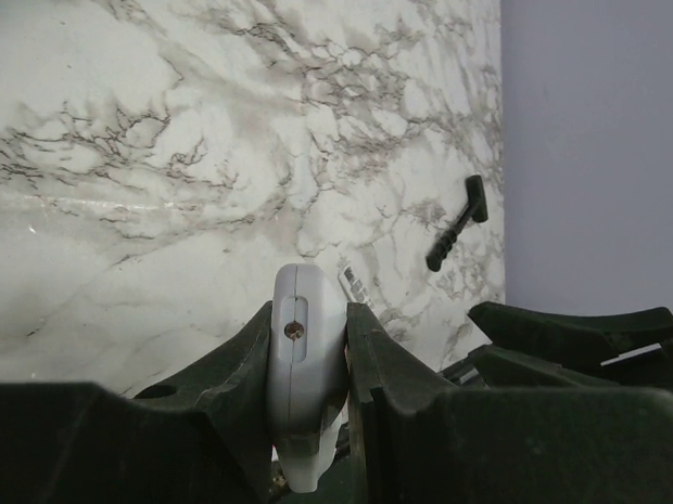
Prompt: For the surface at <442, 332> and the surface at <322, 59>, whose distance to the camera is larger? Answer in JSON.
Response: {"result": "surface at <442, 332>"}

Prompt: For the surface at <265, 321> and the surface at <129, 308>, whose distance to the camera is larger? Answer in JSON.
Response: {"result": "surface at <129, 308>"}

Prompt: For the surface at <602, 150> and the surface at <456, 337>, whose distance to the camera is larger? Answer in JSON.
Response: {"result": "surface at <602, 150>"}

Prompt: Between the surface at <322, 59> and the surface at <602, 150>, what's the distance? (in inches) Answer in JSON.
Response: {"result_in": 24.3}

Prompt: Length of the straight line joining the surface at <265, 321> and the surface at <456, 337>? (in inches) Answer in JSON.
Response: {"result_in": 20.4}

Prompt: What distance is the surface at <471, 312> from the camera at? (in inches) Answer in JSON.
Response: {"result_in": 11.0}

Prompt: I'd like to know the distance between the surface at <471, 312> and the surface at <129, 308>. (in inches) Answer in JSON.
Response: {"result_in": 8.1}

